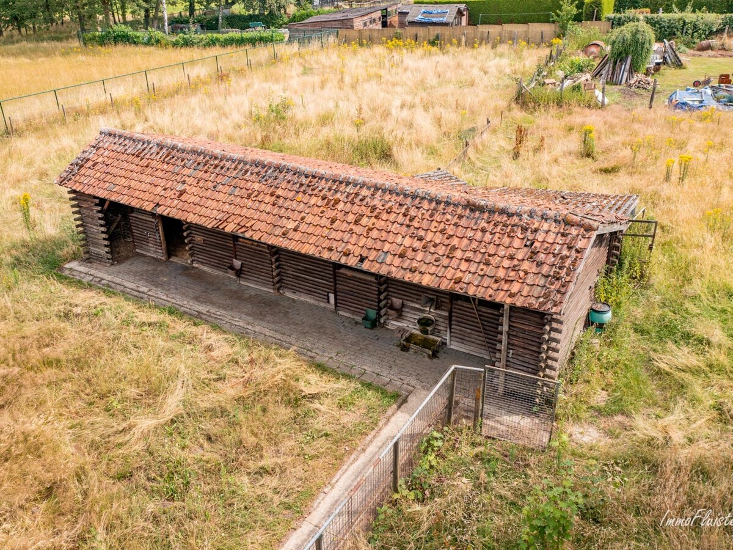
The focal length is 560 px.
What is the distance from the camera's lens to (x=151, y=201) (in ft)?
43.9

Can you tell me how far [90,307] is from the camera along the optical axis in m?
13.2

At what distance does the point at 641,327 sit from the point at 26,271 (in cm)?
1523

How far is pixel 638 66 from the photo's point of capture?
103 ft

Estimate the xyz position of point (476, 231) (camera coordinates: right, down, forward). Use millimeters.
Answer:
(2072, -809, 10459)

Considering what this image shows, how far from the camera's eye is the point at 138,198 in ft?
44.5

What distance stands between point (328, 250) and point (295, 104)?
56.7 ft

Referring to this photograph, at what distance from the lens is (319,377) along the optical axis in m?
10.7

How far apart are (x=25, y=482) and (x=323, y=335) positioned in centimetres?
582

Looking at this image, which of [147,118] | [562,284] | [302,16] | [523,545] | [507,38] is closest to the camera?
[523,545]

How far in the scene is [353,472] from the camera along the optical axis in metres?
8.66

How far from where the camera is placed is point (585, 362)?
1062cm

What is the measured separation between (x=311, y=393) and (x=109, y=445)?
11.1 feet

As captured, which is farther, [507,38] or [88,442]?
[507,38]

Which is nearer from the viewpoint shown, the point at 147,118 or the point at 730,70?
the point at 147,118

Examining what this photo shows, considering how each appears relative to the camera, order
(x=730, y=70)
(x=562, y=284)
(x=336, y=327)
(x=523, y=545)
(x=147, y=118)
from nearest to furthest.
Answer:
(x=523, y=545)
(x=562, y=284)
(x=336, y=327)
(x=147, y=118)
(x=730, y=70)

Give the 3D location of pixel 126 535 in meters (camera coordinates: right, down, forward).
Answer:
(-3.23, 3.52, 7.58)

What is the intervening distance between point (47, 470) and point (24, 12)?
57.9 metres

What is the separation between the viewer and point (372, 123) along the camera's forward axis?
23701mm

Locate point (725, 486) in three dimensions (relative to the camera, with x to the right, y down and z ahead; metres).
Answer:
(4.87, 2.86, 7.50)

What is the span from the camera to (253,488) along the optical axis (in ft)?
27.3

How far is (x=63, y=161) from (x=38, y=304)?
1112 centimetres

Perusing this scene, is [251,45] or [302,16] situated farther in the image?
[302,16]
